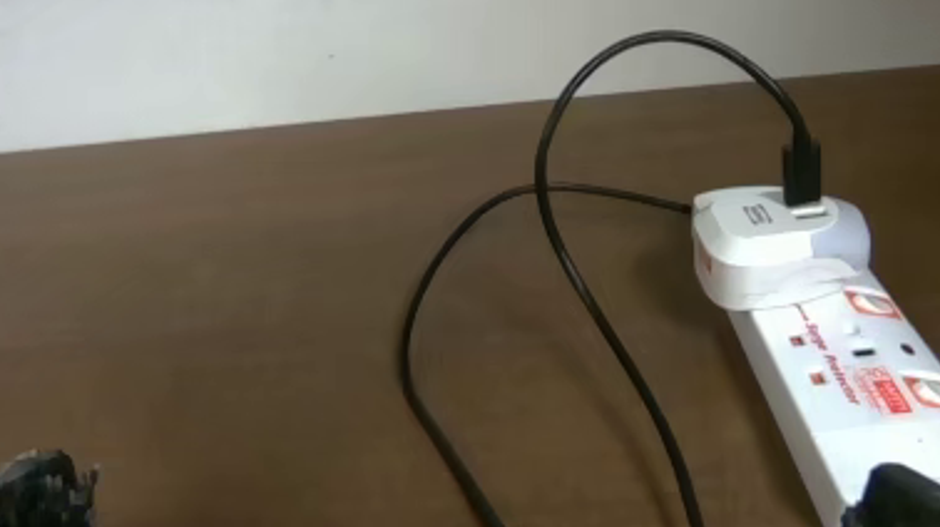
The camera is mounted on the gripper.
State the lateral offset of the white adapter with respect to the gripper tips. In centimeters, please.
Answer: It's 14.3 cm to the right.
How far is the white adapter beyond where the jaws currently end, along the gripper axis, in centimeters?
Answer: Around 16.4 cm forward.
